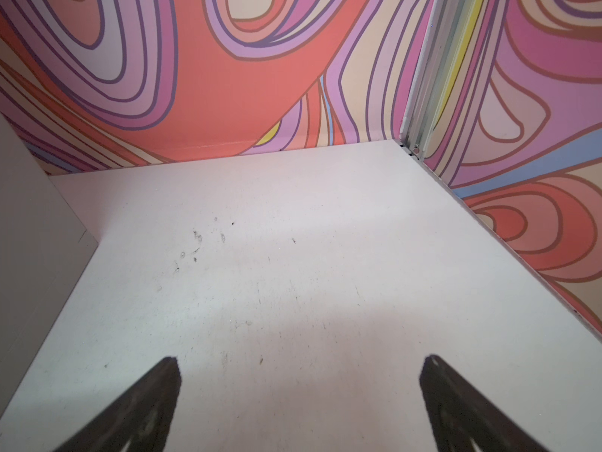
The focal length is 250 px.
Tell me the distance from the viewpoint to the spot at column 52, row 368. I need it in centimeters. Along the camera's viewing axis, the spot at column 52, row 368 is 17.5 centimeters out.
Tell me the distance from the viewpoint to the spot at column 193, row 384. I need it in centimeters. Along the camera's viewing axis, the spot at column 193, row 384 is 16.9 centimeters out.
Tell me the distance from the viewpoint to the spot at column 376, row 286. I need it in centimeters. Along the camera's viewing axis, the spot at column 376, row 286 is 22.3 centimeters out.
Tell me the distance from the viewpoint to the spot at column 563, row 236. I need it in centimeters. Along the camera's viewing axis, the spot at column 563, row 236 is 26.0 centimeters out.
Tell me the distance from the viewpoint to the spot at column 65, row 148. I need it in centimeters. Along the camera's viewing axis, the spot at column 65, row 148 is 36.9 centimeters out.
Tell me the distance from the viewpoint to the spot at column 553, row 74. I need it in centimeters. Along the camera's viewing axis, the spot at column 553, row 74 is 25.0 centimeters out.
